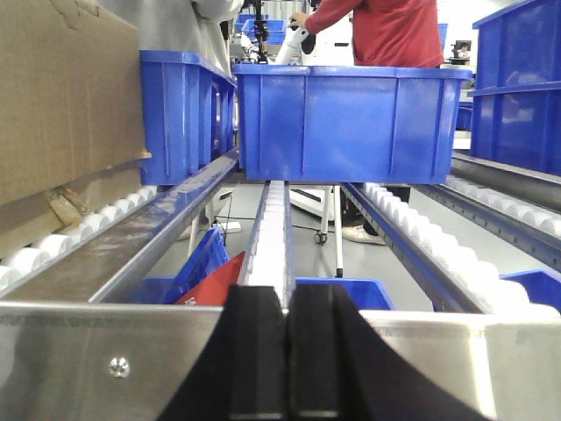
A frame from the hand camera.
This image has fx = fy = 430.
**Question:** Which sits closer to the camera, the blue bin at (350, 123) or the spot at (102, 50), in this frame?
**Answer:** The spot at (102, 50).

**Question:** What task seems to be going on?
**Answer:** Picking or handling bins on a roller rack.

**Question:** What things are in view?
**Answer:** A cardboard box, blue bins, metal rails with white rollers, a dark gripper, and part of a person in red.

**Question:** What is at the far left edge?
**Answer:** A brown cardboard box.

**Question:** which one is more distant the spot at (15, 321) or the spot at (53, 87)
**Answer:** The spot at (53, 87).

